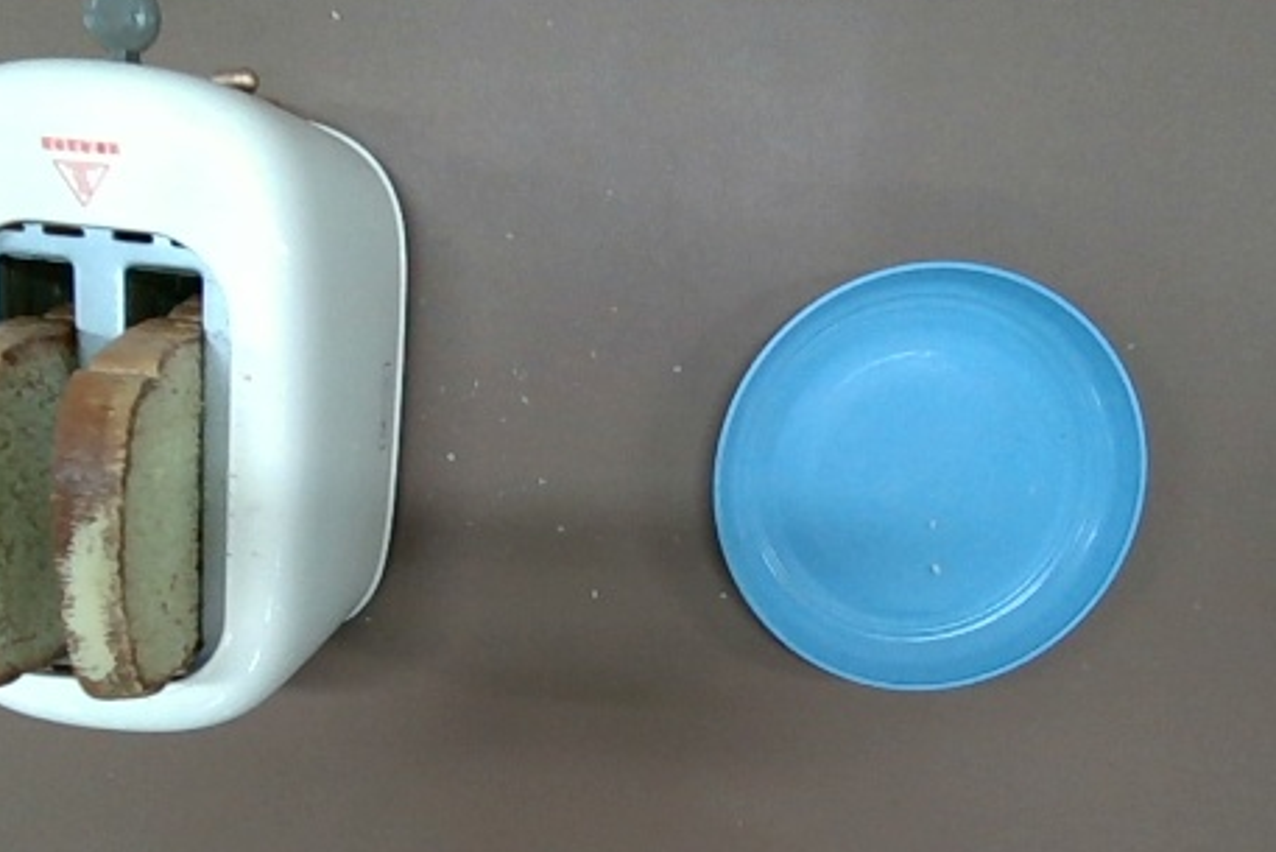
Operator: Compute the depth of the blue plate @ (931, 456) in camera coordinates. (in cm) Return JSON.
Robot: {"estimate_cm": 51.0}
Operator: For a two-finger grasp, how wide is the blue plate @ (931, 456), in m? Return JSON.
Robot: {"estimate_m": 0.197}
